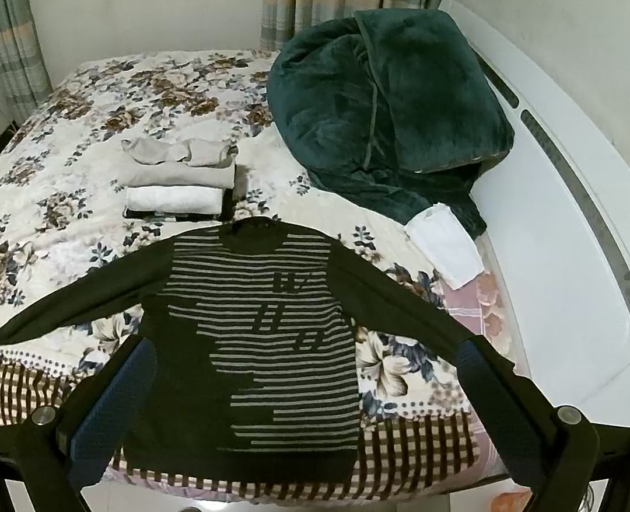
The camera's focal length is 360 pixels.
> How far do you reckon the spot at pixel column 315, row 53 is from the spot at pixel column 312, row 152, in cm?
Just about 36.0 cm.
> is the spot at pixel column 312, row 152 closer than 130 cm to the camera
Yes.
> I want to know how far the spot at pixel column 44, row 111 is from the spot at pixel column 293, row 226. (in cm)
124.9 cm or so.
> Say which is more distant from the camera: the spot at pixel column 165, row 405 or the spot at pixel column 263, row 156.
The spot at pixel column 263, row 156 sits farther back.
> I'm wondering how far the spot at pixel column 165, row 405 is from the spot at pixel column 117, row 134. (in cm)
Roughly 91.0 cm.
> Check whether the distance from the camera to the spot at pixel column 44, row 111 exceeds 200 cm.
No.
